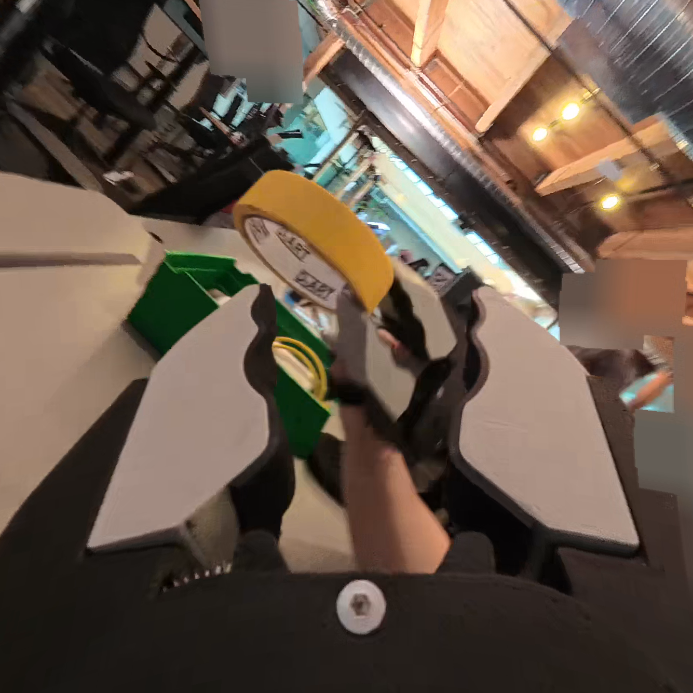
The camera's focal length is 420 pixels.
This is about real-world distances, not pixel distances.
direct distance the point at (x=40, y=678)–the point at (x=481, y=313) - 10.1 centimetres
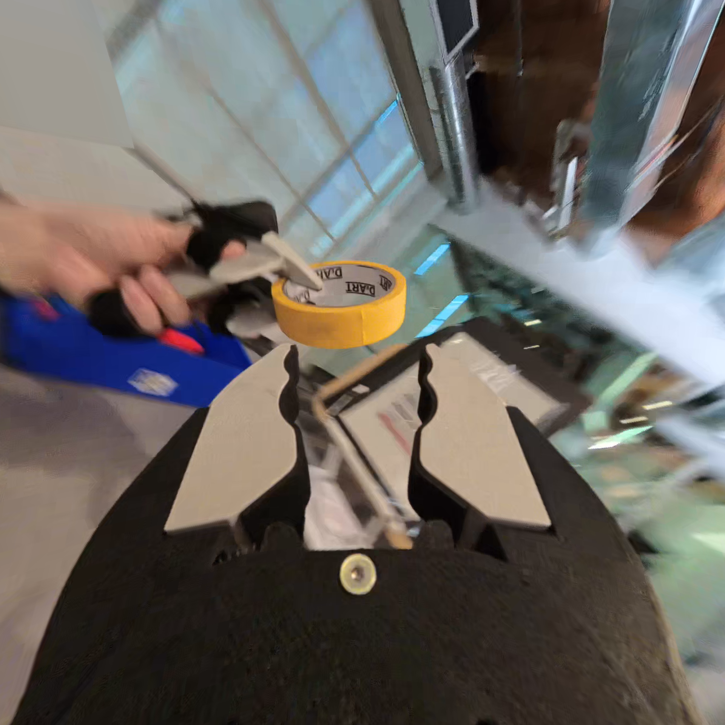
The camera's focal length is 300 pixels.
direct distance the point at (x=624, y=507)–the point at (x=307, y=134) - 574.7 centimetres
